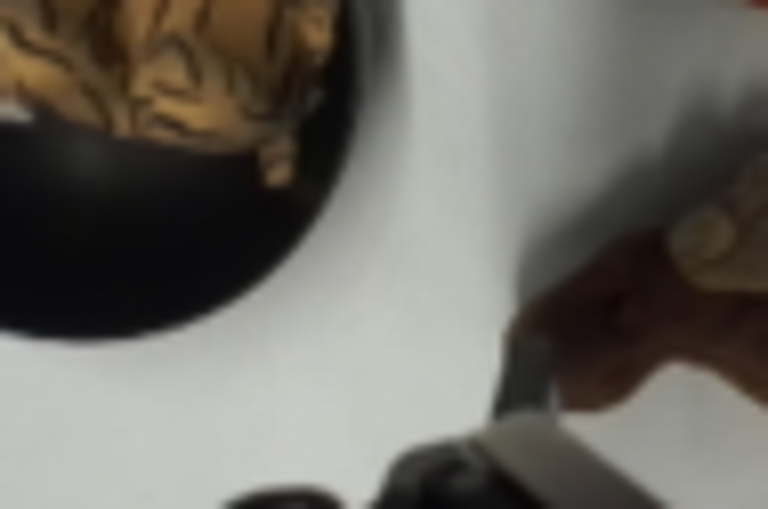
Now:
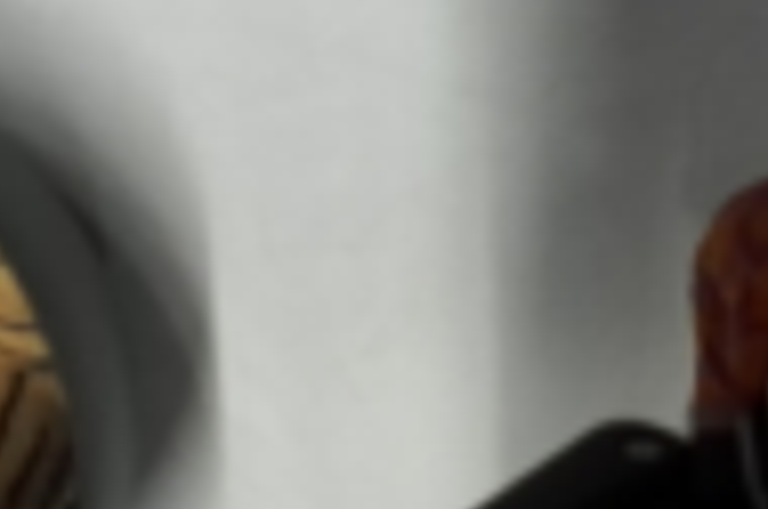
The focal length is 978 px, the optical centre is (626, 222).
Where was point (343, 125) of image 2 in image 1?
out of view
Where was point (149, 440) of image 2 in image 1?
[356, 80]
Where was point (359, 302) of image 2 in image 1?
out of view
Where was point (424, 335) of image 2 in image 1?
out of view
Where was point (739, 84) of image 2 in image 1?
out of view
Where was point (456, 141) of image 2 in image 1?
out of view
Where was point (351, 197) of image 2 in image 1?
out of view
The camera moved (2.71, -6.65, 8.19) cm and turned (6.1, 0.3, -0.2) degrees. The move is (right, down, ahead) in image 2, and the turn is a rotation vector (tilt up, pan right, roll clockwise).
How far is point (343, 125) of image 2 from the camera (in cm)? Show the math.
Match in image 1: out of view, so can't triangulate
Depth ≈ 22.7 cm
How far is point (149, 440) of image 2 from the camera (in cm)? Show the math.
Match in image 1: (356, 80)
Lens distortion: small
Corrected for the turn = (356, 80) rotated by (-6.1, -0.3, 0.2) degrees = (353, 184)
Shift in y = 184 - 440 = -256 px
Pixels from centre = 184 - 222 = -38 px
Depth = (focal length * move down - pixels from centre * move ahead) / shift = (978 * (-6.65) - (-38) * 8.19) / (-256) = (-6503.7 - (-311.22)) / (-256) = -6192.48 / (-256) = 24.2 cm
